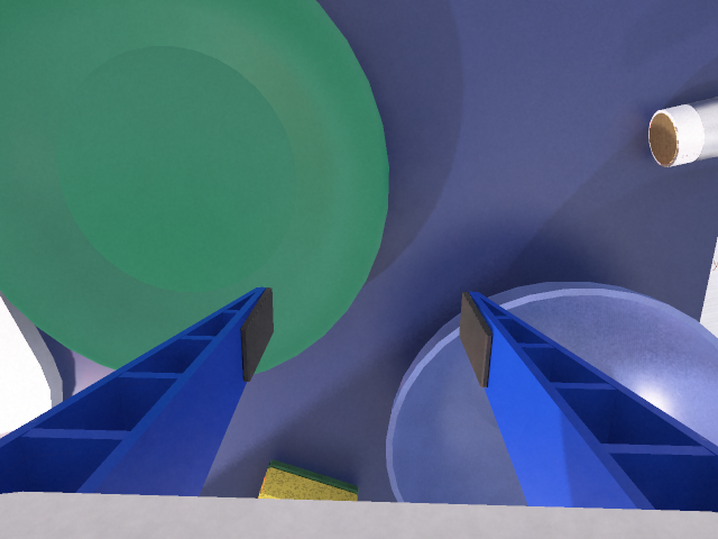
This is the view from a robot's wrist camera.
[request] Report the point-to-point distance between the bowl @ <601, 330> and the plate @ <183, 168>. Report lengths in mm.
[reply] A string stretched from the bowl @ <601, 330> to the plate @ <183, 168> would measure 233 millimetres.
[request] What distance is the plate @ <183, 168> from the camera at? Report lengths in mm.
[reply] As far as I can tell, the plate @ <183, 168> is 248 millimetres from the camera.
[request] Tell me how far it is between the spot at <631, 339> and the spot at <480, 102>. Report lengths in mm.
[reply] Between the spot at <631, 339> and the spot at <480, 102>, the distance is 143 millimetres.
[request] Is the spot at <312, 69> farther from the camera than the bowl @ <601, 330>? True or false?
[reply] false
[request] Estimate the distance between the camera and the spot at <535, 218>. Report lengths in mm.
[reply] The range from the camera to the spot at <535, 218> is 251 millimetres.
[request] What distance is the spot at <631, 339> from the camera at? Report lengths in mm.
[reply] Seen from the camera, the spot at <631, 339> lies at a depth of 251 millimetres.
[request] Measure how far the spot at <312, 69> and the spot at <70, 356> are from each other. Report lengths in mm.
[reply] Taking depth into account, the spot at <312, 69> and the spot at <70, 356> are 220 millimetres apart.
